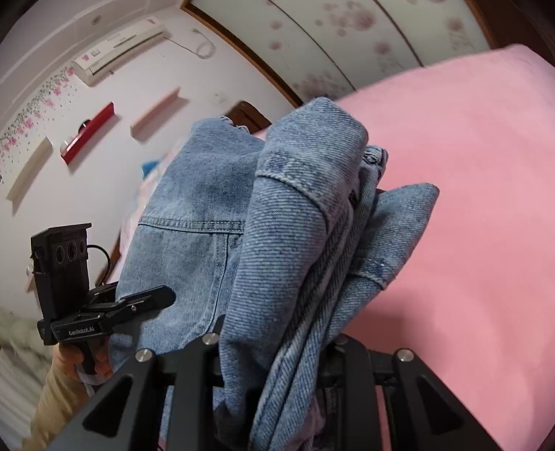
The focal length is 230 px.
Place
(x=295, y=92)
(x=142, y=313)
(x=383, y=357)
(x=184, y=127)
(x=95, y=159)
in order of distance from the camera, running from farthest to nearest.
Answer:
1. (x=295, y=92)
2. (x=184, y=127)
3. (x=95, y=159)
4. (x=142, y=313)
5. (x=383, y=357)

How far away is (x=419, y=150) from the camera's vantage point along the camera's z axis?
1.613ft

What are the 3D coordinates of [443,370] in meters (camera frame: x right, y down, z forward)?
(0.220, 0.186, 0.186)

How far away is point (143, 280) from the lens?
0.158m

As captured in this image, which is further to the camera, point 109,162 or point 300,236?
point 109,162

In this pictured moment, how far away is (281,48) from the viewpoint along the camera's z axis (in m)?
1.616

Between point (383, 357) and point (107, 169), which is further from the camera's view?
point (107, 169)

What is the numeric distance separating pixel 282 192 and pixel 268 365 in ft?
0.214

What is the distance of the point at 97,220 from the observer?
1114 mm

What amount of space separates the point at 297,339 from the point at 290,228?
0.041m

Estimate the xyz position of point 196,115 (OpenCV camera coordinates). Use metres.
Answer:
(-0.624, -0.866, 1.527)

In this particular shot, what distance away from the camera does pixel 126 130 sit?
1221mm

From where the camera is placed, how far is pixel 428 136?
491 mm

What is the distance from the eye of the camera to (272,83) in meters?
1.961

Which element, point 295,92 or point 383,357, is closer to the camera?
point 383,357

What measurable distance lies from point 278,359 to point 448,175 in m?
0.510

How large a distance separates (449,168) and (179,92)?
1.818 meters

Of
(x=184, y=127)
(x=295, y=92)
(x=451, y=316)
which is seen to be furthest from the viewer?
(x=295, y=92)

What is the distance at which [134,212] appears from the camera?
853 millimetres

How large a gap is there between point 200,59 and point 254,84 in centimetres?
58.7

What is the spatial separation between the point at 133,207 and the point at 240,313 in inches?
42.18

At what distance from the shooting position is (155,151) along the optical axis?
1355 mm

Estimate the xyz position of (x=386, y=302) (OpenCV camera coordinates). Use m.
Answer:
(0.184, 0.126, 0.328)
